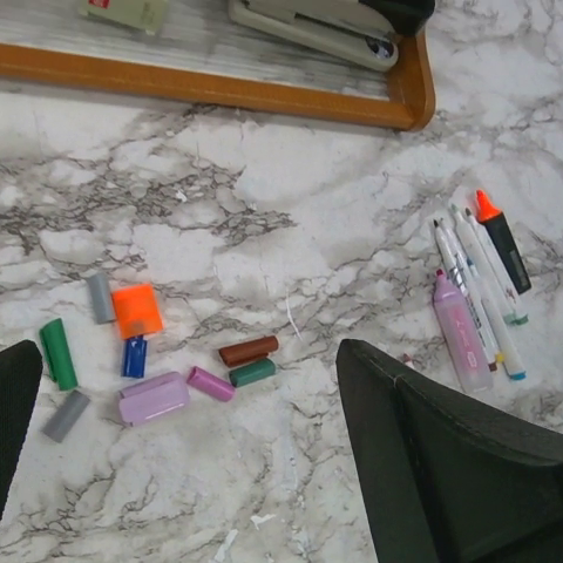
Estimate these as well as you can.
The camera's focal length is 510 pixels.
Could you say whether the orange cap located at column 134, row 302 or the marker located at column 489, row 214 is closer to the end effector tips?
orange cap
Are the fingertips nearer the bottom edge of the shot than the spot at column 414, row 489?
no
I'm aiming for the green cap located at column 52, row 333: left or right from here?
left
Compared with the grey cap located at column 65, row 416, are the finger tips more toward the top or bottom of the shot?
top
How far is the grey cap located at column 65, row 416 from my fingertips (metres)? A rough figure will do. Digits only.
0.17
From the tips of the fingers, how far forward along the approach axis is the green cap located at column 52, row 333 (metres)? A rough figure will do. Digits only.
0.09
